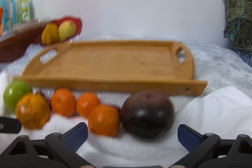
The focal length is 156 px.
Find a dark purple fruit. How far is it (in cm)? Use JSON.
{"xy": [147, 114], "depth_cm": 15.8}
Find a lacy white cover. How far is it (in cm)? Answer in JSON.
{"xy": [228, 67], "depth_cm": 33.6}
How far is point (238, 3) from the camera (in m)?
0.498
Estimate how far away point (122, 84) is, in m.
0.236
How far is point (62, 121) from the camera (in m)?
0.180
